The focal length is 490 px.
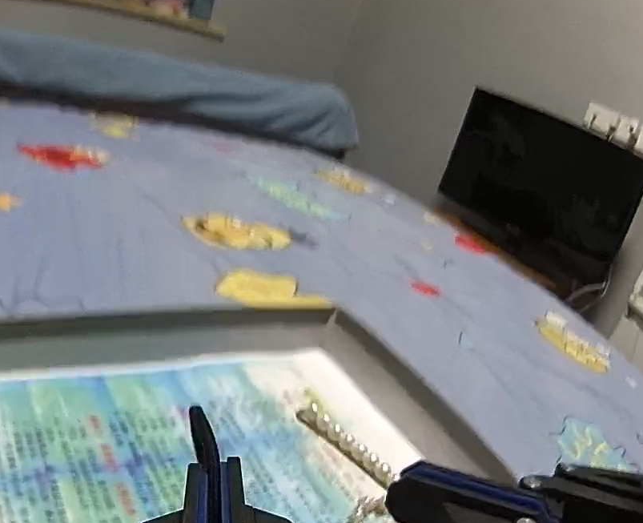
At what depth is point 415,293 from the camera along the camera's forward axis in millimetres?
536

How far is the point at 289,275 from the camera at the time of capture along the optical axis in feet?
1.48

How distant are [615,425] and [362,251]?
0.36 metres

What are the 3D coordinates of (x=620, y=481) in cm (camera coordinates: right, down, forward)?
(12.7, 7.8, 15.9)

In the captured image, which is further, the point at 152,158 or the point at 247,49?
the point at 247,49

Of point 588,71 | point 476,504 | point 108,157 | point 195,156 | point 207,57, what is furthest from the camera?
point 207,57

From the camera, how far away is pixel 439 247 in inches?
31.17

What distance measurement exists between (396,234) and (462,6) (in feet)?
5.71

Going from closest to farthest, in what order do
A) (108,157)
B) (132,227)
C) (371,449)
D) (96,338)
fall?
(96,338) → (371,449) → (132,227) → (108,157)

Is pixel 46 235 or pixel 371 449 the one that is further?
pixel 46 235

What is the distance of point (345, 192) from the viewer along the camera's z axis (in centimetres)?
91.0

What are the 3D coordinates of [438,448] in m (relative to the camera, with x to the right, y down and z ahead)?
(0.069, 0.101, 0.260)

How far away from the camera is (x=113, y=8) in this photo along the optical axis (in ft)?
6.01

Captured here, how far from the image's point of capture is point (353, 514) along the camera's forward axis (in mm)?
209

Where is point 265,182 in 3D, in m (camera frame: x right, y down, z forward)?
(-0.085, -0.126, 0.771)

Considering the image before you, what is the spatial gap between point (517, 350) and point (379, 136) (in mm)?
1916

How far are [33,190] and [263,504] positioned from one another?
413mm

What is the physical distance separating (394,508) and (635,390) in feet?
1.96

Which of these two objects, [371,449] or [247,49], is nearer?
[371,449]

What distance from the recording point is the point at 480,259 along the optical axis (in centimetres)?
84.0

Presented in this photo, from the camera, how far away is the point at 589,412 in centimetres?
43.0

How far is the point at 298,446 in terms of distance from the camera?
0.24 metres

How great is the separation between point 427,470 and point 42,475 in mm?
152
